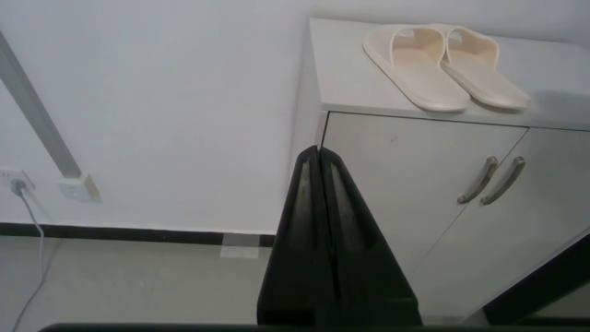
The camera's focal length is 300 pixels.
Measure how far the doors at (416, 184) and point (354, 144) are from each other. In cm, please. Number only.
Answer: 11.4
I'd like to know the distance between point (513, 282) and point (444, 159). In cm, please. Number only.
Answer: 43.0
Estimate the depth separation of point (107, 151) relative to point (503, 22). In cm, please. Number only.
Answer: 14.8
